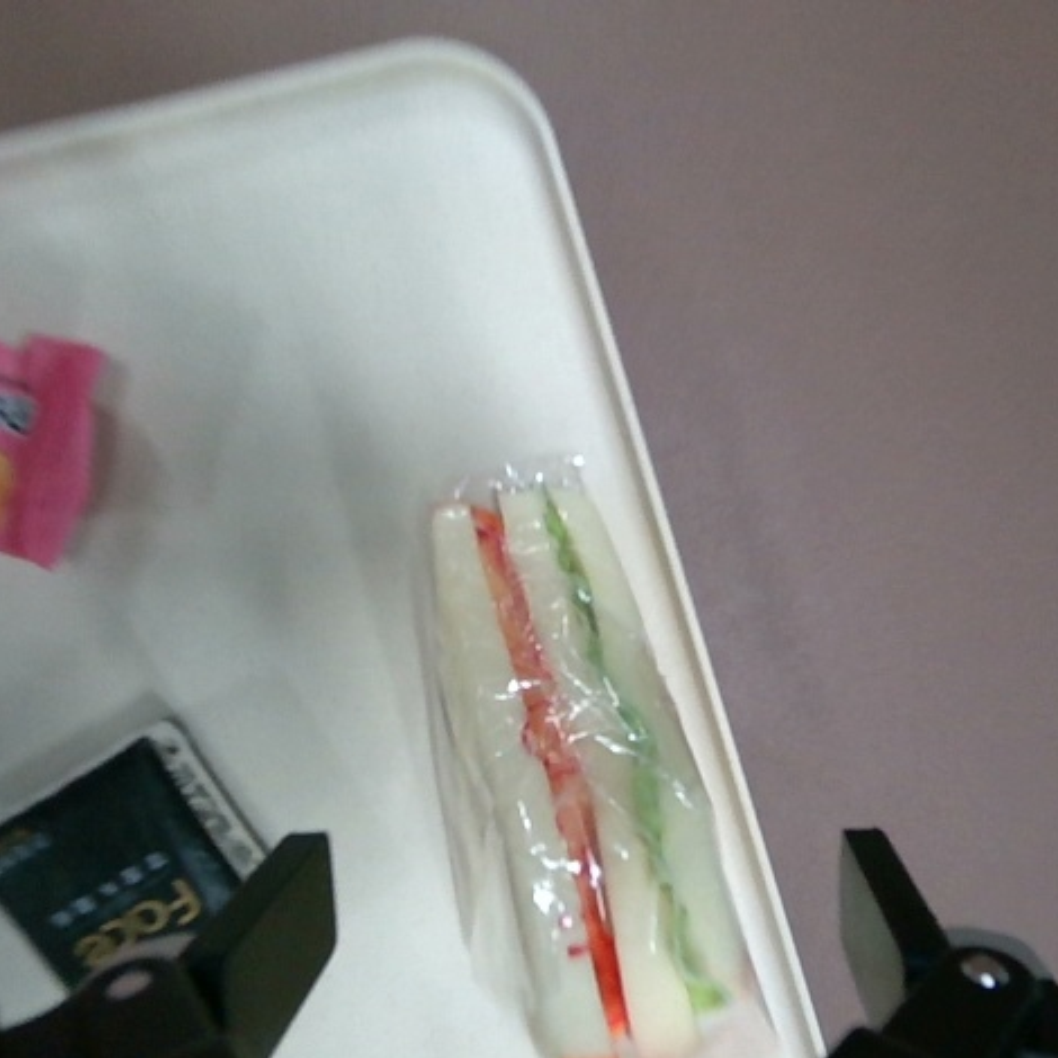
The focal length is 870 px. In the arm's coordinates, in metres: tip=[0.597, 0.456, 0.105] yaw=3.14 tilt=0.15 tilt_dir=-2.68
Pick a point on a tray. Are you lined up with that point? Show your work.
Tray: at (327, 269)
Going straight down, the gripper lands at: (573, 719)
Gap right in the image ≈ -0.066 m
Gap up in the image ≈ 0.128 m
Image right, in the arm's axes = (cos(yaw), sin(yaw)) = (cos(3.14), sin(3.14)) = (-1.000, 0.002)
Image up, in the arm's axes = (-sin(yaw), cos(yaw)) = (-0.002, -1.000)
Move = gap right × image right + gap up × image up = -0.066 × (-1.000, 0.002) + 0.128 × (-0.002, -1.000) = (0.066, -0.128) m
New position = tip + move = (0.597, 0.456) + (0.066, -0.128) = (0.663, 0.328) m
Distance to move = √(0.066² + (-0.128)²) = 0.144 m
Lined up (within 0.02 m)? 0.144 ≥ 0.02, so no
